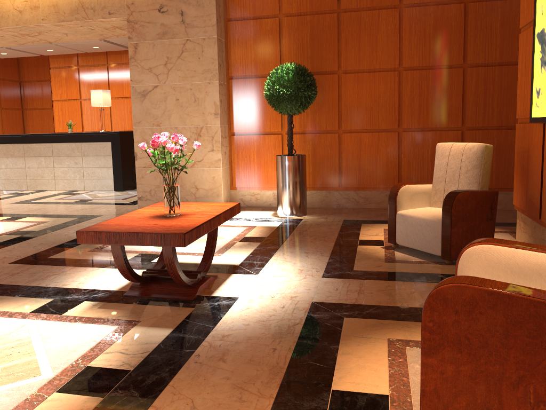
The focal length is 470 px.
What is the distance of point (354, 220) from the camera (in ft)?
18.8

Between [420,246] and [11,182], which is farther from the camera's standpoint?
[11,182]

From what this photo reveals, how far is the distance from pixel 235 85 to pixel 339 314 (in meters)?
4.57

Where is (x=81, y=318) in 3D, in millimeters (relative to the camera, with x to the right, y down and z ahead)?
(-1180, 819, 2916)

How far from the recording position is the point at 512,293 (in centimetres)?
154

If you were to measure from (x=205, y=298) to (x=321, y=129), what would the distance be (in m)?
3.87

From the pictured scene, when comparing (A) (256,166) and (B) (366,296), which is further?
(A) (256,166)

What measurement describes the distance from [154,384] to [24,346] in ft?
3.01

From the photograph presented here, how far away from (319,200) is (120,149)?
432cm

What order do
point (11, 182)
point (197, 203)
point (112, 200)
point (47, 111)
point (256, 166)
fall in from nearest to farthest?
point (197, 203) → point (256, 166) → point (112, 200) → point (11, 182) → point (47, 111)

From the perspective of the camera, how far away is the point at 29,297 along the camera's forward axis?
333 cm

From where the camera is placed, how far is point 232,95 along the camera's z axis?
6.79m

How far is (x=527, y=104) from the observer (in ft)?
13.3

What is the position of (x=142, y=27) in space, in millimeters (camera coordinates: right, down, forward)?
(-1826, -2219, 6618)

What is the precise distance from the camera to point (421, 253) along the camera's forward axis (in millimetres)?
4210

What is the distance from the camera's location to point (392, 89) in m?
6.30

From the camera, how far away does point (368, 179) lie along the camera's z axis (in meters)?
6.51

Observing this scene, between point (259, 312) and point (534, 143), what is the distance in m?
2.64

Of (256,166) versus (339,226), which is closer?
(339,226)

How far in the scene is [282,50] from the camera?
6570mm

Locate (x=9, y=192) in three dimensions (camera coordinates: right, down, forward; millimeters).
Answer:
(-5249, 127, 9425)

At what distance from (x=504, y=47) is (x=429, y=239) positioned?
11.0ft

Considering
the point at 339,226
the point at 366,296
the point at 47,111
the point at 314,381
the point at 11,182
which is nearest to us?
the point at 314,381
